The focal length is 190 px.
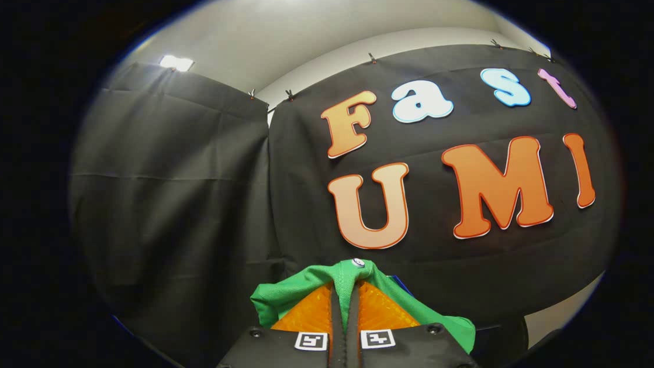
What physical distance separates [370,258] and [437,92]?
2.650ft

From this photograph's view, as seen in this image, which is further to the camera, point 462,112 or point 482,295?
point 462,112

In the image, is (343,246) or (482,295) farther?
(343,246)

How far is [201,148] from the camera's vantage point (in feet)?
1.927

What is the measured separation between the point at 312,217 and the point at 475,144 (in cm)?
72.0

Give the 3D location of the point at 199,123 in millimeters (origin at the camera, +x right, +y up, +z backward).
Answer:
(-518, 290, -585)

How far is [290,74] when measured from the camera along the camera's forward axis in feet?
5.549

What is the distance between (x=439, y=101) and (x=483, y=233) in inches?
22.62

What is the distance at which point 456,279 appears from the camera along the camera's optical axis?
421mm

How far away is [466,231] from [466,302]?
304 millimetres

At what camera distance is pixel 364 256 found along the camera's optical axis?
64.4cm

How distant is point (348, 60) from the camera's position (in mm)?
1245

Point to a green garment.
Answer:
[293,294]

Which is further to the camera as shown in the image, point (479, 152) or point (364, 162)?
point (364, 162)

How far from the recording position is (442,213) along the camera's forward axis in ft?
1.641

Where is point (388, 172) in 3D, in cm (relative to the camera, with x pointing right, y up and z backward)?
(21.5, 5.0, -63.9)

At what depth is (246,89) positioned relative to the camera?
1866 mm

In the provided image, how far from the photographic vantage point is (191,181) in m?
0.523
